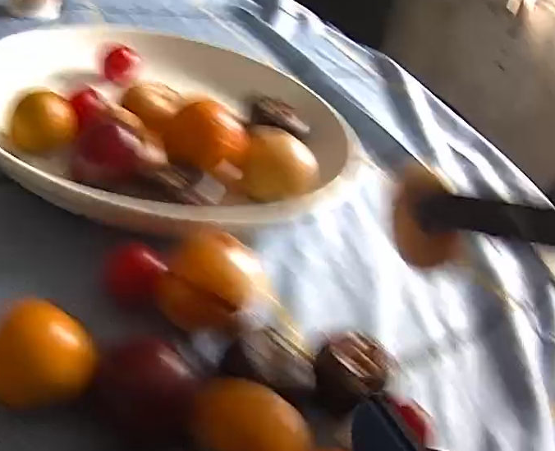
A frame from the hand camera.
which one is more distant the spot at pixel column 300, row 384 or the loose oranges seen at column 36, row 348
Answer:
the spot at pixel column 300, row 384
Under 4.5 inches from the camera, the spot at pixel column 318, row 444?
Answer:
no
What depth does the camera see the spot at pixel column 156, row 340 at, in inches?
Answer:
6.6 inches
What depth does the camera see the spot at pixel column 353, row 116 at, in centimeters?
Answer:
45.2 centimeters
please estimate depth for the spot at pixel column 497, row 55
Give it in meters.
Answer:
1.465 meters
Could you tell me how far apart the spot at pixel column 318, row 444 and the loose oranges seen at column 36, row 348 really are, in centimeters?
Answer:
11.6 centimeters
